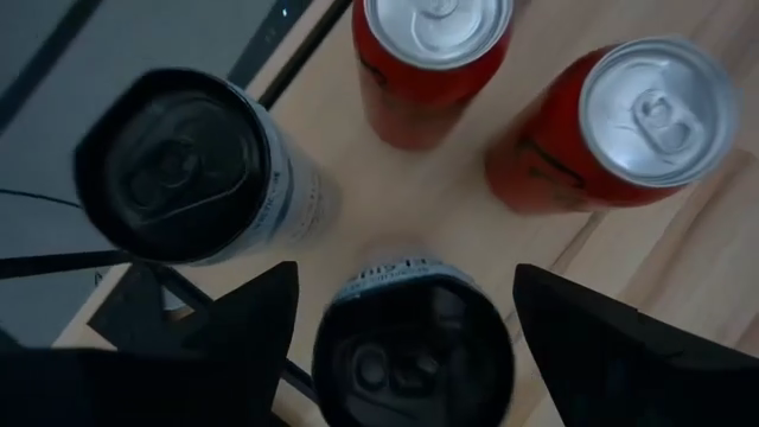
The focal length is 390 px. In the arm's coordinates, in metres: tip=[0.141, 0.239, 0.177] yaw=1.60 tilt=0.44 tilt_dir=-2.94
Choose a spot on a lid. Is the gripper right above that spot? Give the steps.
Lid: pixel (657, 100)
Spot straight below the gripper: (417, 284)
Offset right in the picture ≈ 0.086 m
Offset up in the picture ≈ 0.063 m
Picture right, in the arm's axes = (cos(yaw), sin(yaw)) = (cos(1.60), sin(1.60)) = (-0.029, 1.000)
Picture up, in the arm's axes = (-sin(yaw), cos(yaw)) = (-1.000, -0.029)
Move = offset right * picture right + offset up * picture up = 0.086 * (-0.029, 1.000) + 0.063 * (-1.000, -0.029) = (-0.065, 0.084) m
New position = tip + move = (0.141, 0.239) + (-0.065, 0.084) = (0.076, 0.323) m
Length of the move = sqrt((-0.065)^2 + 0.084^2) = 0.106 m
Lined up (within 0.02 m)? 0.106 >= 0.02, so no
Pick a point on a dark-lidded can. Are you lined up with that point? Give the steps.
Dark-lidded can: pixel (202, 189)
Spot straight below the gripper: (417, 284)
Offset right in the picture ≈ -0.058 m
Offset up in the picture ≈ 0.026 m
Picture right, in the arm's axes = (cos(yaw), sin(yaw)) = (cos(1.60), sin(1.60)) = (-0.029, 1.000)
Picture up, in the arm's axes = (-sin(yaw), cos(yaw)) = (-1.000, -0.029)
Move = offset right * picture right + offset up * picture up = -0.058 * (-0.029, 1.000) + 0.026 * (-1.000, -0.029) = (-0.024, -0.059) m
New position = tip + move = (0.141, 0.239) + (-0.024, -0.059) = (0.117, 0.180) m
Length of the move = sqrt((-0.024)^2 + (-0.059)^2) = 0.064 m
Lined up (within 0.02 m)? 0.064 >= 0.02, so no
